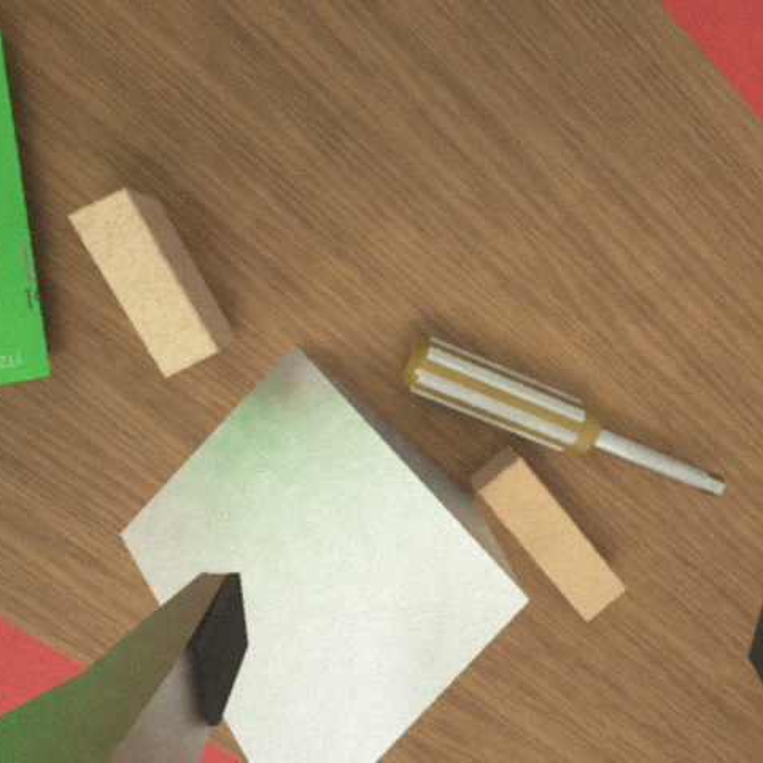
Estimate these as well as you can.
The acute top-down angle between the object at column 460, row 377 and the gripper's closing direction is 22 deg.
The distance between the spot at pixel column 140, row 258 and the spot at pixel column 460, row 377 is 0.110 m.
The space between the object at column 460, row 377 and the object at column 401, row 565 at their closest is 0.016 m.
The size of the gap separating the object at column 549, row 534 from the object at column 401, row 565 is 0.004 m.
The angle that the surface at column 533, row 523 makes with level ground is 0 deg.
